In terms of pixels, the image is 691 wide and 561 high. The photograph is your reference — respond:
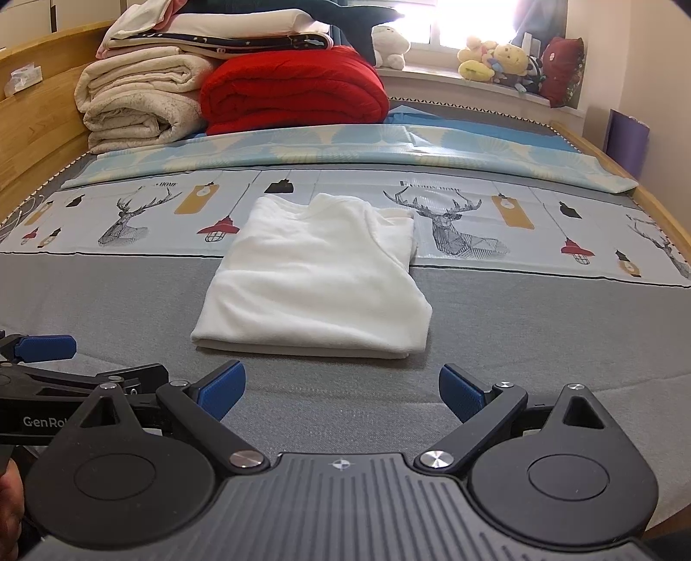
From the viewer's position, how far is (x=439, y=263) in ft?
1.431

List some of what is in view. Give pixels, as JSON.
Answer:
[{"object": "purple bin", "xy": [626, 143]}]

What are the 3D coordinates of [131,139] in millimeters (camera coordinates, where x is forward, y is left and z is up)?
(890, 758, 543)

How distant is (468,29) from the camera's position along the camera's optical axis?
1524mm

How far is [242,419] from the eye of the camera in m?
0.272

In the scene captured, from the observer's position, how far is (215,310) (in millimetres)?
327

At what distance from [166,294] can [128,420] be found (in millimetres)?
382

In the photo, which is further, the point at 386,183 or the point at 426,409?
the point at 386,183

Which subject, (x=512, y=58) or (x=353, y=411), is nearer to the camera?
(x=353, y=411)

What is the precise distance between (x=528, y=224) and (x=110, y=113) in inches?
52.94

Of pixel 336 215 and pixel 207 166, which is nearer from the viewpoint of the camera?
pixel 336 215

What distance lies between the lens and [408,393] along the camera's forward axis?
0.960 ft

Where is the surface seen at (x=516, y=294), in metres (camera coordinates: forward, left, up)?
(0.391, -0.232, -0.005)

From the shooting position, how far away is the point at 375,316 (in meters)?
0.317

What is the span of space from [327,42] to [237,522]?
44.14 inches

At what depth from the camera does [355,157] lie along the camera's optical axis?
0.701 metres

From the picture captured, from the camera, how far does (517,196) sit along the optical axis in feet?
1.968

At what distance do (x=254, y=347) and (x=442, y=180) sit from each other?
528 mm
